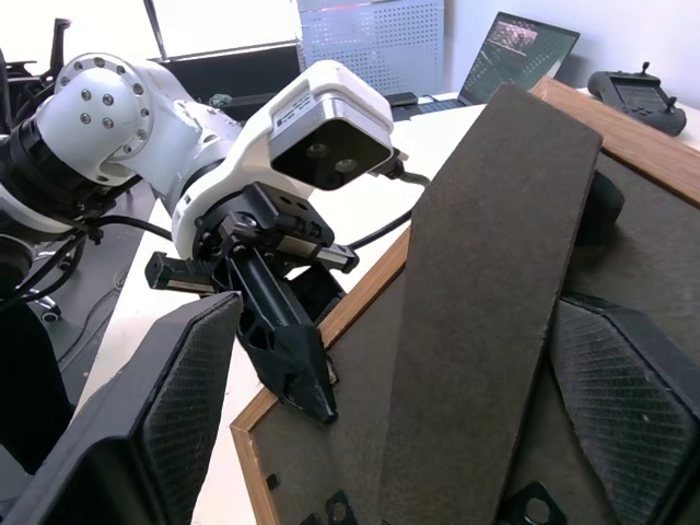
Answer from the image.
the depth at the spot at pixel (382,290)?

5.4 inches

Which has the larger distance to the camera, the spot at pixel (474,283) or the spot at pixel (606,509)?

The spot at pixel (474,283)

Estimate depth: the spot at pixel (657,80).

25.7 inches

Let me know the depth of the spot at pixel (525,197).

3.9 inches

